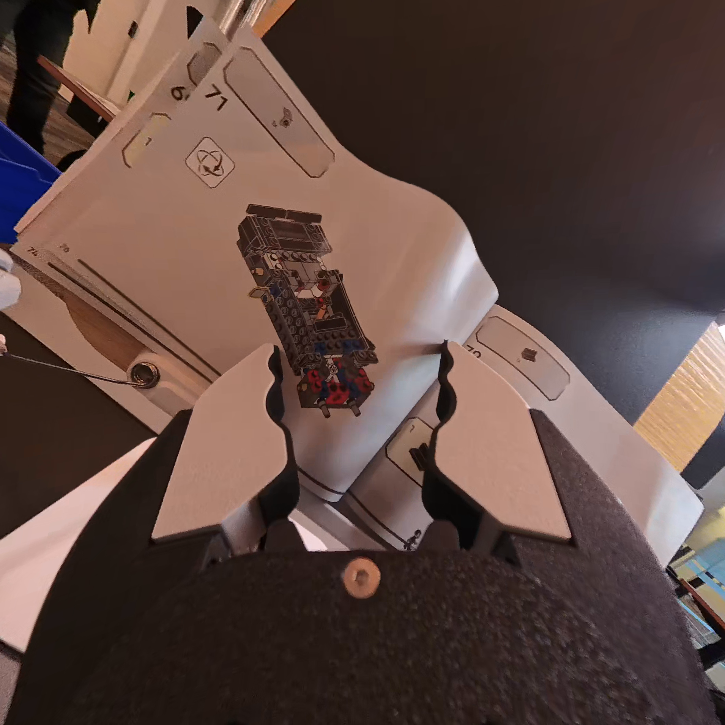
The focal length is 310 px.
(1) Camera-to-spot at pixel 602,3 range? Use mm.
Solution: 162 millimetres.
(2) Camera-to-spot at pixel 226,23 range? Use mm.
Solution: 3619 millimetres.
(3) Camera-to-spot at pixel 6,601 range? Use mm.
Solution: 161 millimetres.
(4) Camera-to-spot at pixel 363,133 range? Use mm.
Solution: 149 millimetres.
